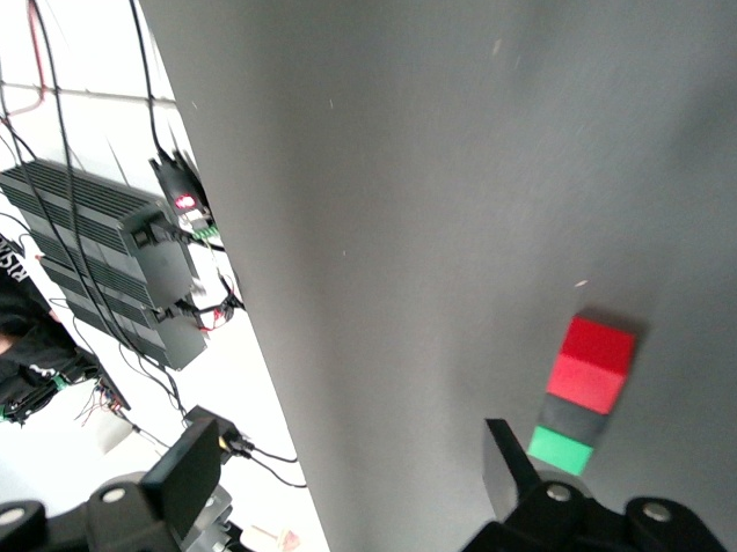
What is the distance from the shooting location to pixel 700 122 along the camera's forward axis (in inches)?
7.24

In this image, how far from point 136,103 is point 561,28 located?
1.138 ft

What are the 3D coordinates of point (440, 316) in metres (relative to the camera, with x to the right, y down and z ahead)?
(0.053, 0.030, 0.329)

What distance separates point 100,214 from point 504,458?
46.2 centimetres

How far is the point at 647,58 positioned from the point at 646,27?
0.012 m

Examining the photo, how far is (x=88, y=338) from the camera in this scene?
0.915m

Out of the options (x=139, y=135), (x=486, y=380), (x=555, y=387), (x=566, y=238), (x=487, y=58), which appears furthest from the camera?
(x=139, y=135)

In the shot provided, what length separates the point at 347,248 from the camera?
0.342 meters

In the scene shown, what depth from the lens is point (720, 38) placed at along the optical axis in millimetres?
167

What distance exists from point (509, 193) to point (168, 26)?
0.263 m

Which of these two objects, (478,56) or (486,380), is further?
(486,380)

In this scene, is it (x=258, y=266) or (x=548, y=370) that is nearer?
(x=548, y=370)

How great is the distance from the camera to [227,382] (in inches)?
24.88

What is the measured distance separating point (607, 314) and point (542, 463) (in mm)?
170

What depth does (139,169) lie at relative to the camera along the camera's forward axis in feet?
1.452

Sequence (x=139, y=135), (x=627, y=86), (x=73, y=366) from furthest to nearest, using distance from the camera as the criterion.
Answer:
(x=73, y=366), (x=139, y=135), (x=627, y=86)

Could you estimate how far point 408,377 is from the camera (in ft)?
1.285

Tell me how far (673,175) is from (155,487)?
0.764 feet

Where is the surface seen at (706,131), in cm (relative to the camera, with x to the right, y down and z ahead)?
(14.1, -6.0, 18.4)

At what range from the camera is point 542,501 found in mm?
100

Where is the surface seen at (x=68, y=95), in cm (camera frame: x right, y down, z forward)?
(-29.3, -17.7, 43.7)

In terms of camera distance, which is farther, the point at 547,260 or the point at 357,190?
the point at 357,190

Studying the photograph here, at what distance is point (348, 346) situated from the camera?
16.35 inches
